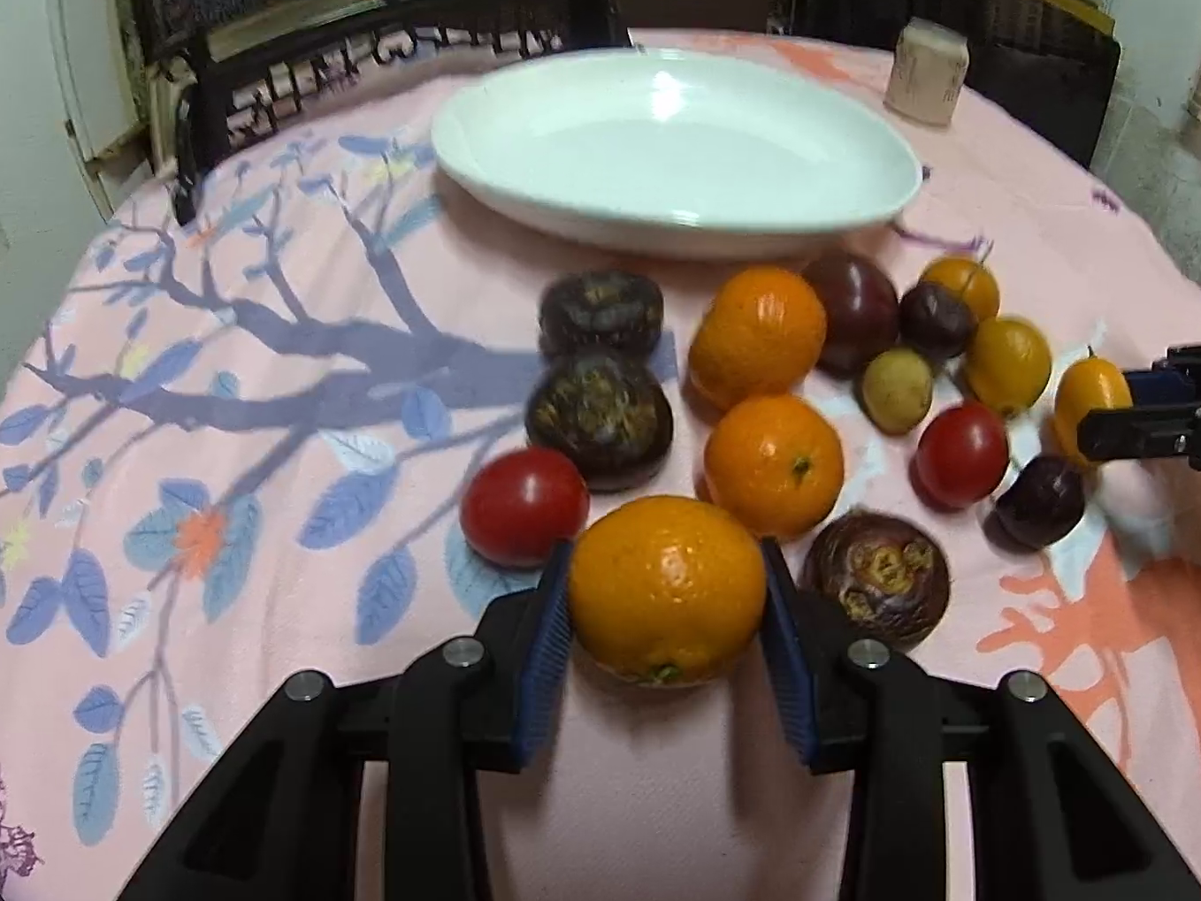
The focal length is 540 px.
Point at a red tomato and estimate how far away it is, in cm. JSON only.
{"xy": [524, 503], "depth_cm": 12.2}
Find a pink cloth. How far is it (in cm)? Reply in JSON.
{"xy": [664, 842], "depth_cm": 9.3}
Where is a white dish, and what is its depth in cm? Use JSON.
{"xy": [677, 148], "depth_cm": 28.2}
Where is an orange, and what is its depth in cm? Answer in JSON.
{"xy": [669, 590], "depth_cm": 9.1}
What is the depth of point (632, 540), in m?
0.10
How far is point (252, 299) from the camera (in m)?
0.20
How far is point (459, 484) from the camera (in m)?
0.15
